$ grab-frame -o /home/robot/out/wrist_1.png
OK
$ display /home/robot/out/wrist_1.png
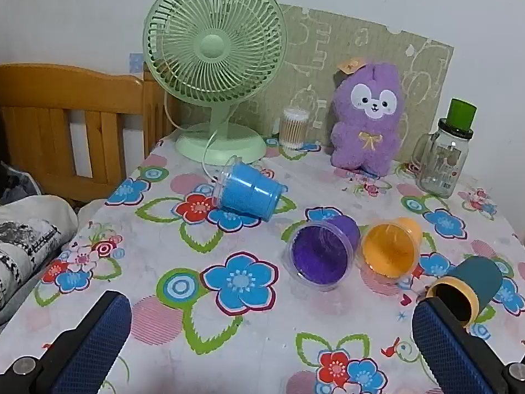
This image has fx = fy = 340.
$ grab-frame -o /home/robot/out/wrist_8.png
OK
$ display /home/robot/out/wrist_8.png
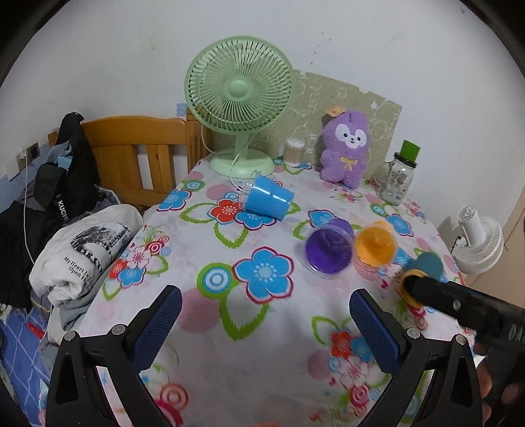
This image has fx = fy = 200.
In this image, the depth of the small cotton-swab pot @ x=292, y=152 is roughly 54 centimetres.
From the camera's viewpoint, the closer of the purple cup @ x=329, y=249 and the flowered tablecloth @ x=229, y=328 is the flowered tablecloth.
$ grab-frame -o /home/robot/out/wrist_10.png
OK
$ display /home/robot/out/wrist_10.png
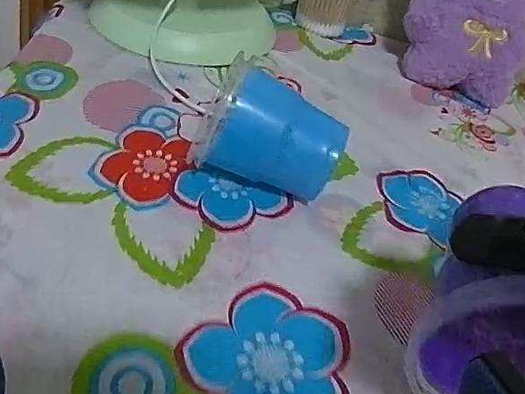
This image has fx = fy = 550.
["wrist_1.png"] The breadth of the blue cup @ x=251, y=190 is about 8 centimetres.
